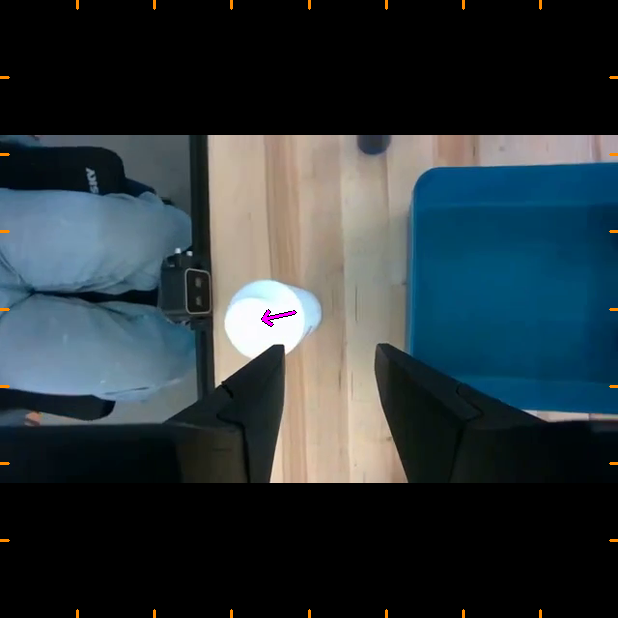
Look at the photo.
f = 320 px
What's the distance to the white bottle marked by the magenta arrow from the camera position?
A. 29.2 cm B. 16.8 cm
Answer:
B
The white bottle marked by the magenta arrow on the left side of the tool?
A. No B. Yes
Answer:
B
